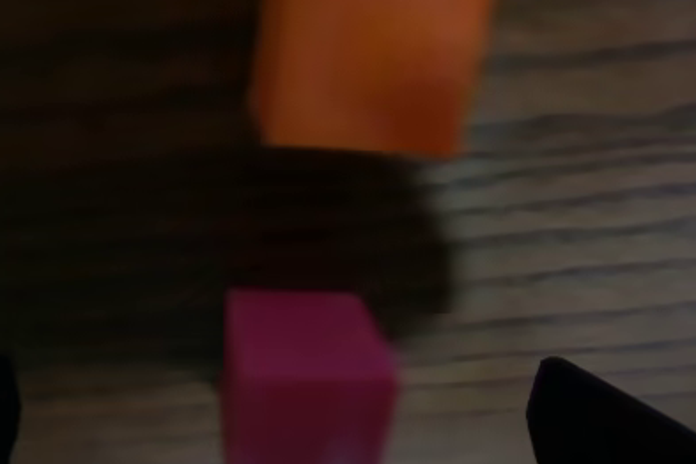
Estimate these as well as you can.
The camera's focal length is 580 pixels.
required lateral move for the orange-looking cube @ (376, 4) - Right
